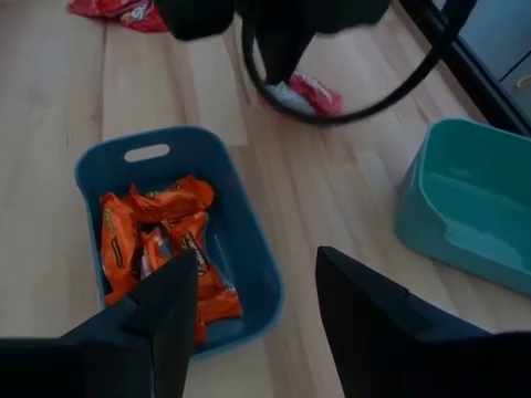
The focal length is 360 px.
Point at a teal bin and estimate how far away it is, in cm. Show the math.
Position in the image: (480, 215)
Edge pixels: (473, 272), (519, 136)
Apparent size = sqrt((519 - 473)^2 + (272 - 136)^2) = 144 px
True size ≈ 11.2 cm
Distance from the camera = focal length * true size / apparent size = 360 * 11.2 / 144 = 28.0 cm
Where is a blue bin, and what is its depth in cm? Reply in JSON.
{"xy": [197, 156], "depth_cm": 27.8}
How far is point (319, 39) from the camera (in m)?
0.430
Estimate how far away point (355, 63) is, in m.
0.407
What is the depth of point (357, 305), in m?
0.076
